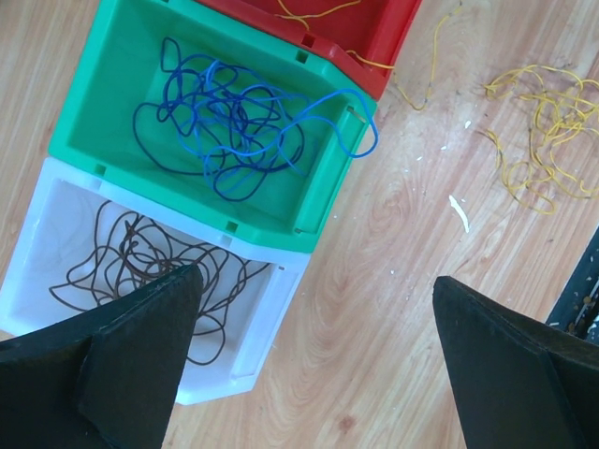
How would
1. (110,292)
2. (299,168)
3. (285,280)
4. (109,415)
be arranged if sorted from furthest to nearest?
(110,292) > (299,168) > (285,280) > (109,415)

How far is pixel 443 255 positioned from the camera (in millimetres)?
332

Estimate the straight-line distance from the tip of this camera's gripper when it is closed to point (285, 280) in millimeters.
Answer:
155

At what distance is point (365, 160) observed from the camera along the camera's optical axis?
1.068ft

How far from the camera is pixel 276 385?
35.3 cm

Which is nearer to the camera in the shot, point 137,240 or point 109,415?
point 109,415

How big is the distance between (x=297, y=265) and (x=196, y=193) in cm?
8.8

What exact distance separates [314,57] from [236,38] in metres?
0.049

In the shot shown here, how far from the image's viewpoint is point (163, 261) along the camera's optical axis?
33.2 centimetres

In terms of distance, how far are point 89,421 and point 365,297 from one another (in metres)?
0.278

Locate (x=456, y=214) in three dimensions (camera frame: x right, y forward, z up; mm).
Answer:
(129, 327, 8)

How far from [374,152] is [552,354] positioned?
0.868ft

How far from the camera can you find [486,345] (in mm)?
98

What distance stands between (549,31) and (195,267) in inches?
12.89

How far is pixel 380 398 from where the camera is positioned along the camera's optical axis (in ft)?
1.147

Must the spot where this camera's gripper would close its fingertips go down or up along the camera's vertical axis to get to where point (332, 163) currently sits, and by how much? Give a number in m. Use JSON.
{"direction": "up", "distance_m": 0.063}

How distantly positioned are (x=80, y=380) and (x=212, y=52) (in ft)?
0.885

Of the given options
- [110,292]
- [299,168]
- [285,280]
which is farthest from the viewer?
[110,292]

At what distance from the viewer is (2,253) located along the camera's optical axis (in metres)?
0.350

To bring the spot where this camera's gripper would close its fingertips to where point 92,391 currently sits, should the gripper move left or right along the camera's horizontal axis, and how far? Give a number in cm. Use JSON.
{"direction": "left", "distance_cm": 4.7}

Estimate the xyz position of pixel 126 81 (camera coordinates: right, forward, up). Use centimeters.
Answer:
(-12.0, 28.7, 10.0)

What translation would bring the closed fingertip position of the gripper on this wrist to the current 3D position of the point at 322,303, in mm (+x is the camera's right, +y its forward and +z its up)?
(13, 193, -47)

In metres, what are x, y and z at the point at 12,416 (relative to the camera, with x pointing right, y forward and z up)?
(-0.043, 0.062, -0.029)

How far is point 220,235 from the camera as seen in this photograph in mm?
258

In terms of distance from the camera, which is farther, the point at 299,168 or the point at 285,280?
the point at 299,168

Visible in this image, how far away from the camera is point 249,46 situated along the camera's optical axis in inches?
9.72

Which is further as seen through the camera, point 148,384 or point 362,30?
point 362,30
